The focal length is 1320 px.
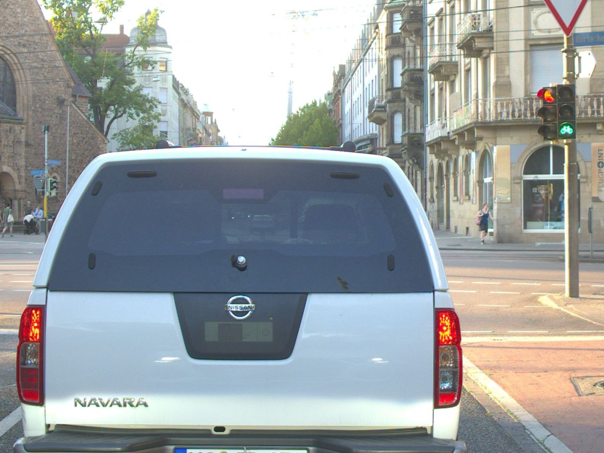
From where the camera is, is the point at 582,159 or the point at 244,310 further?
the point at 582,159

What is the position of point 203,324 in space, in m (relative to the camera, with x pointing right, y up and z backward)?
(-0.38, -0.37, -5.02)

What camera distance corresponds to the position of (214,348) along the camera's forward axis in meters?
5.04

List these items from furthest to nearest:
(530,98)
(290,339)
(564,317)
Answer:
(530,98), (564,317), (290,339)

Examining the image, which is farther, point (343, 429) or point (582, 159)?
point (582, 159)

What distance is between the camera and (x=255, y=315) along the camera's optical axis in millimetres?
5048

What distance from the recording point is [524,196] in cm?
5102

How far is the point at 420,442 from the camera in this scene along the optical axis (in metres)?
5.03

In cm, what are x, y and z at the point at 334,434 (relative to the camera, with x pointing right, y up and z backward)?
(12, -79, -508)

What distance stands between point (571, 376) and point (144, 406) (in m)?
6.93

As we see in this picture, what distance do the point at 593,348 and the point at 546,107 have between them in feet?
125

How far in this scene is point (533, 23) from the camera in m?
50.8

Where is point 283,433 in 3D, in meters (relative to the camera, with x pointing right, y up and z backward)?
(-0.07, -0.78, -5.04)

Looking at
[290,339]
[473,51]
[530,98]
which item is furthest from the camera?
[473,51]

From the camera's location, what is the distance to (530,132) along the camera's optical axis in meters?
50.8

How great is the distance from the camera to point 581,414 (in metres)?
9.51

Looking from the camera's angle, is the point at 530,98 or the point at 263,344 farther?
the point at 530,98

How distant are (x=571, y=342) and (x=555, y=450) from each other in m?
5.60

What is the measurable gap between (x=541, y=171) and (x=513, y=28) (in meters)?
12.1

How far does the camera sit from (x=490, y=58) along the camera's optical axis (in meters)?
56.1

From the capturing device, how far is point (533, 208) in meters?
51.0

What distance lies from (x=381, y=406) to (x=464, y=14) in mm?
61292

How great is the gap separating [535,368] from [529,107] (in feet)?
130
